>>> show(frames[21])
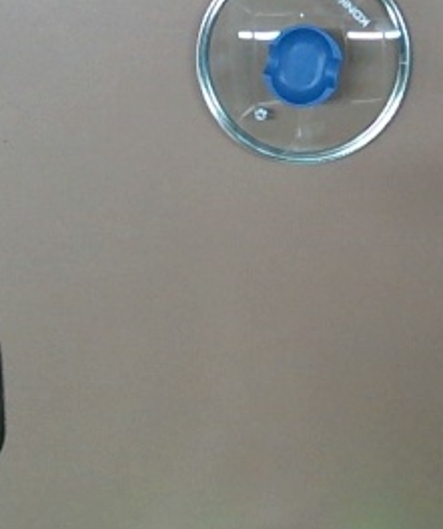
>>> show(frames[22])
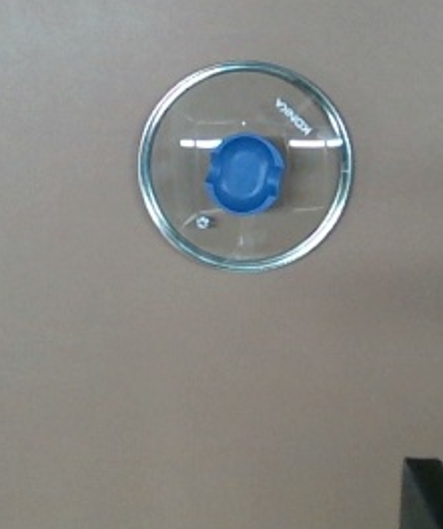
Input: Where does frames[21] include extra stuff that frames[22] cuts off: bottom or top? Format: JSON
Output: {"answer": "bottom"}
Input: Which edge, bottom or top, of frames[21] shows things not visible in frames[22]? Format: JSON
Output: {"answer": "bottom"}
